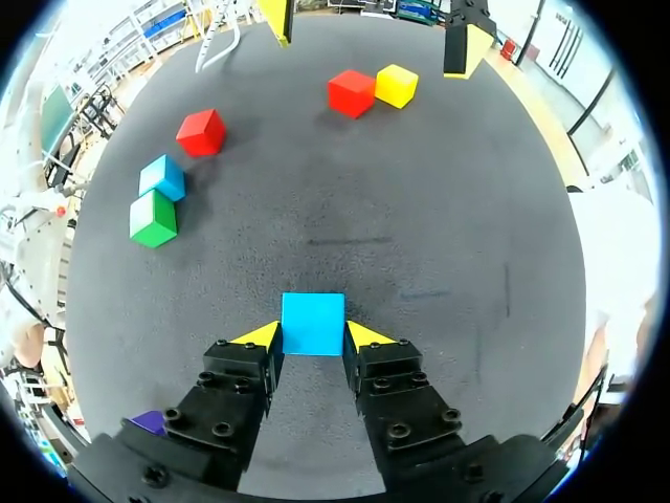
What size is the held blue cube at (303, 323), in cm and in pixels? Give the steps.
Actual size ≈ 2.9 cm
Edges: (280, 323), (344, 325)
Apparent size = √((344 − 280)² + (325 − 323)²) = 64 px
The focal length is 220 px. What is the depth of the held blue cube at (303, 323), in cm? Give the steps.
Depth = focal length × actual size ÷ apparent size = 220 × 2.9 ÷ 64 = 10.0 cm
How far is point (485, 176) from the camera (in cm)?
14.7
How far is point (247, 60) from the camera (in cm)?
21.8
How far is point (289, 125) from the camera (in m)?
0.17
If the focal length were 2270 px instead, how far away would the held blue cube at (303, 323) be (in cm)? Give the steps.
Depth = focal length × actual size ÷ apparent size = 2270 × 2.9 ÷ 64 = 102.9 cm
